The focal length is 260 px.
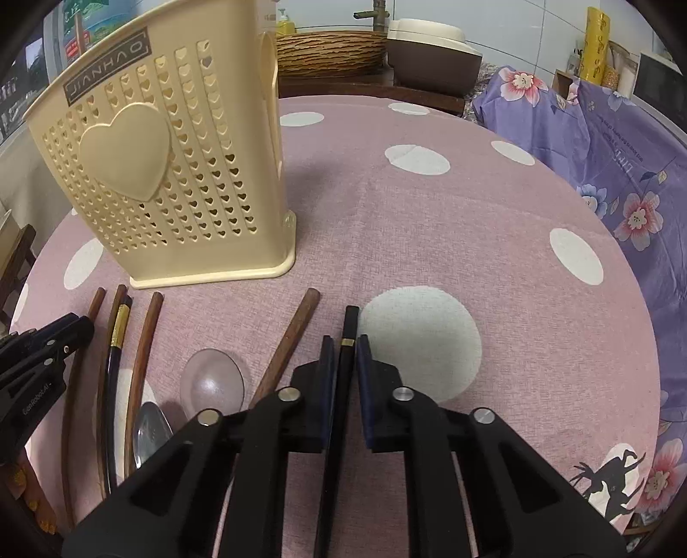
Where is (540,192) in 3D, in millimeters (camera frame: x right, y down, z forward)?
(223, -96, 229)

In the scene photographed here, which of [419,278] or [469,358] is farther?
[419,278]

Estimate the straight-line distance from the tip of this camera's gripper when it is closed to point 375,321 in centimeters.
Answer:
2.3

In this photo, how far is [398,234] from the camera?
0.181 metres

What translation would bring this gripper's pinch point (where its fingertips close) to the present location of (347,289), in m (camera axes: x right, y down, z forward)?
(0.001, -0.029, 0.023)

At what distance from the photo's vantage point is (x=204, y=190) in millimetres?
106

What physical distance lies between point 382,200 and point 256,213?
11.5 cm

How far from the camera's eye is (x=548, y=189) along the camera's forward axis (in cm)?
23.6

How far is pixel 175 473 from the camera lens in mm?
45

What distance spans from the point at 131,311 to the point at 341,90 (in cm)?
62.7

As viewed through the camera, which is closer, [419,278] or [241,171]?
[241,171]

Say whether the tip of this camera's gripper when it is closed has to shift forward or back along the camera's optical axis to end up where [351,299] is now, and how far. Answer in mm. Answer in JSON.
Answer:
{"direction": "forward", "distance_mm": 19}

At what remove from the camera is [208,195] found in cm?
10.8

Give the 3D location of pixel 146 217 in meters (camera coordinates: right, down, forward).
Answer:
(-0.105, -0.032, 0.109)

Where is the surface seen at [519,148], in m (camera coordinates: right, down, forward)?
(0.270, -0.198, 0.305)

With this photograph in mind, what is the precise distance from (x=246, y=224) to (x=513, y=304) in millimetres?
165

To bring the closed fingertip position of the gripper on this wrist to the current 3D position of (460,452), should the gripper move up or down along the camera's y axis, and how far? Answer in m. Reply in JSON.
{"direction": "down", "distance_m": 0.019}

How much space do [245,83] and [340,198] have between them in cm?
13.9

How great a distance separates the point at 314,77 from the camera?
1.816 ft

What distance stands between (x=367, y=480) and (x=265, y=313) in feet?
0.336

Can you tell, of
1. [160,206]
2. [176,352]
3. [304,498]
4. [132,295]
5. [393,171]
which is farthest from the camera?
[393,171]

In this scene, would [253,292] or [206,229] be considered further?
[253,292]

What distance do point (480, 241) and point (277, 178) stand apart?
0.484 ft

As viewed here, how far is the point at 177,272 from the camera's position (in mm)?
149

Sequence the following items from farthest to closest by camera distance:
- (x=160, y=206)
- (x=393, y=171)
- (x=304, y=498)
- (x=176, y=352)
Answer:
1. (x=393, y=171)
2. (x=176, y=352)
3. (x=160, y=206)
4. (x=304, y=498)

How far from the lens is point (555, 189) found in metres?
0.238

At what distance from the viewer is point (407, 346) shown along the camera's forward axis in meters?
0.131
